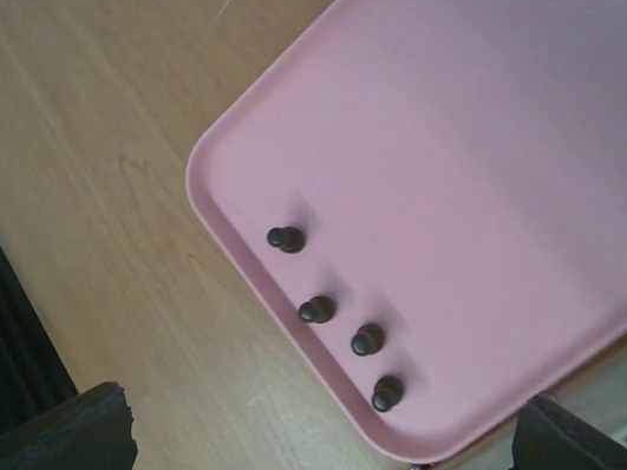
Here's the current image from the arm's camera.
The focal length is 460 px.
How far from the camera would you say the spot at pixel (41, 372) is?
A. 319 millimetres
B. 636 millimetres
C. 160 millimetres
A
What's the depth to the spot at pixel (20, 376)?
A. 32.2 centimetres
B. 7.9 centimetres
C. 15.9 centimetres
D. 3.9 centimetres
A
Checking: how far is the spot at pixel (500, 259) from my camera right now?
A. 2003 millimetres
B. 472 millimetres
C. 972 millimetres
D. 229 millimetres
D
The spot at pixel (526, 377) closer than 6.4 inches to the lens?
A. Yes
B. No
B
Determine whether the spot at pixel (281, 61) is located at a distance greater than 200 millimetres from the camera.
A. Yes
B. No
A
